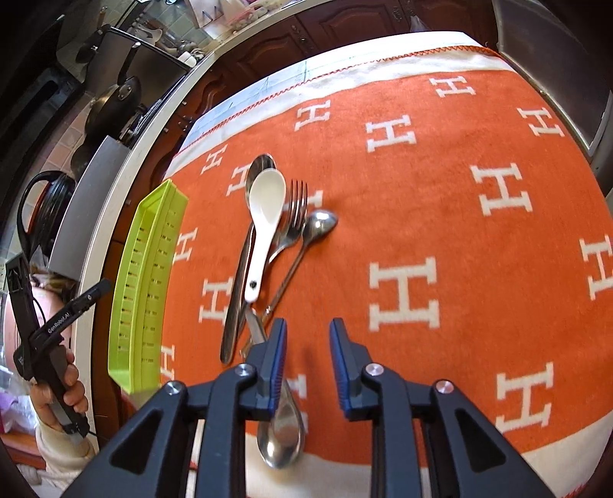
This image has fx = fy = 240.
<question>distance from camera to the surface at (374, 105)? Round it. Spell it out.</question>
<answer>Twenty-one centimetres.</answer>
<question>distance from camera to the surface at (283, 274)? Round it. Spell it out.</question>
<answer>Nineteen centimetres.</answer>
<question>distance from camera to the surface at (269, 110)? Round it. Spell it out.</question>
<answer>Thirty centimetres.</answer>
